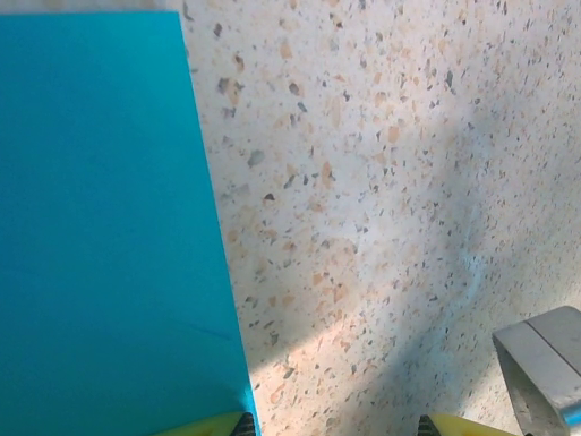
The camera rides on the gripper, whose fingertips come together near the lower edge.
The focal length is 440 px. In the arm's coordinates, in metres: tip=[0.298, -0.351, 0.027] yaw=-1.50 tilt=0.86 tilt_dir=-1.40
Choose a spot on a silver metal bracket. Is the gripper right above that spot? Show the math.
Silver metal bracket: pixel (567, 374)
Where the gripper would land: (280, 398)
Offset right in the picture ≈ 0.043 m
Offset up in the picture ≈ 0.008 m
Picture right, in the arm's axes = (cos(yaw), sin(yaw)) = (cos(-1.50), sin(-1.50)) = (0.071, -0.997)
Picture up, in the arm's axes = (-sin(yaw), cos(yaw)) = (0.997, 0.071)
Move = offset right · picture right + offset up · picture up = 0.043 · (0.071, -0.997) + 0.008 · (0.997, 0.071) = (0.011, -0.042) m
New position = tip + move = (0.298, -0.351) + (0.011, -0.042) = (0.309, -0.393) m
Distance to move = √(0.011² + (-0.042)²) = 0.043 m
Lined up (within 0.02 m)? 0.043 ≥ 0.02, so no
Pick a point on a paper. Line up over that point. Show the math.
Paper: pixel (80, 227)
Where the gripper would land: (280, 398)
Offset right in the picture ≈ -0.035 m
Offset up in the picture ≈ 0.051 m
Picture right, in the arm's axes = (cos(yaw), sin(yaw)) = (cos(-1.50), sin(-1.50)) = (0.071, -0.997)
Picture up, in the arm's axes = (-sin(yaw), cos(yaw)) = (0.997, 0.071)
Move = offset right · picture right + offset up · picture up = -0.035 · (0.071, -0.997) + 0.051 · (0.997, 0.071) = (0.048, 0.039) m
New position = tip + move = (0.298, -0.351) + (0.048, 0.039) = (0.346, -0.312) m
Distance to move = √(0.048² + 0.039²) = 0.062 m
Already lined up (within 0.02 m)? 0.062 ≥ 0.02, so no
